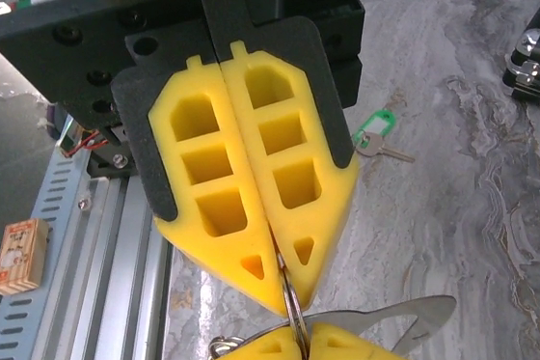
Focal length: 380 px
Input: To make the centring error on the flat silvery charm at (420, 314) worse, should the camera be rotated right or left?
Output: left
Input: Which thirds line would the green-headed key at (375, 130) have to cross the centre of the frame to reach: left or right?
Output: left
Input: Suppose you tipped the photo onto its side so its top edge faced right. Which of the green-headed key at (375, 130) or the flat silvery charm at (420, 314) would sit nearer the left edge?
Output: the flat silvery charm
